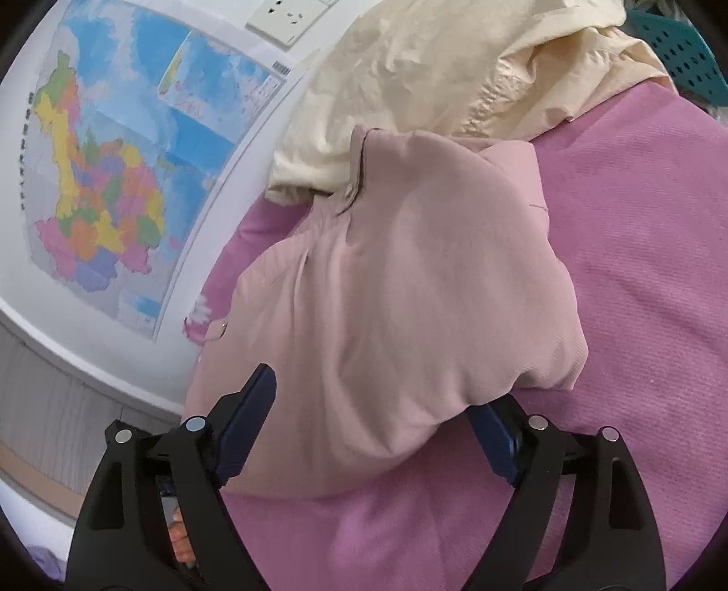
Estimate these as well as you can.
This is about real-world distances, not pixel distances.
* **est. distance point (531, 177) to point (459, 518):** 0.156 m.
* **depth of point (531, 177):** 0.109 m.
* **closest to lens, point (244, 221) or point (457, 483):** Point (457, 483).
